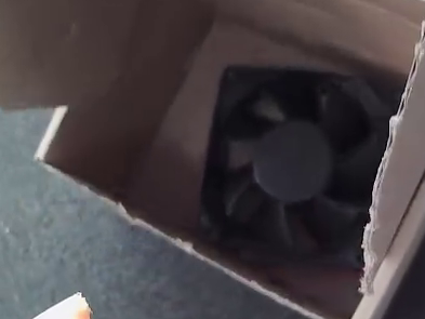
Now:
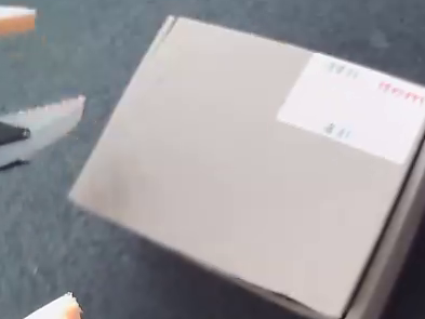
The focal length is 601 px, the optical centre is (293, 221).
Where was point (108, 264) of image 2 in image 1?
[85, 227]
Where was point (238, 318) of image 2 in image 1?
[227, 297]
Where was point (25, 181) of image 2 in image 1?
[0, 130]
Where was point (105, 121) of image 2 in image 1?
hidden
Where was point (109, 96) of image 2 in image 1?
hidden
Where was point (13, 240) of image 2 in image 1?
out of view
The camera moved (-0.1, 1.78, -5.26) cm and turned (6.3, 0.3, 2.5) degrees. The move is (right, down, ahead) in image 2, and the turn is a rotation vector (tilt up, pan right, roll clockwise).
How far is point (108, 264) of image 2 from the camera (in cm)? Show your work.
Match in image 1: (85, 227)
Lens distortion: too large to triangulate
Depth ~ 40.2 cm
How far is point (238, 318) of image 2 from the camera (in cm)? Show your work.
Match in image 1: (227, 297)
Lens distortion: small
With the camera's turn undone = (227, 297) rotated by (-6.3, -0.3, -2.5) degrees = (227, 368)
Parallax in y = 368 - 318 = 50 px
Pixels from centre = 368 - 221 = 147 px
Depth = (focal length * move down - pixels from centre * move ahead) / parallax = (601 * 1.78 - 147 * (-5.26)) / 50 = (1069.78 - (-773.22)) / 50 = 1843 / 50 = 36.9 cm
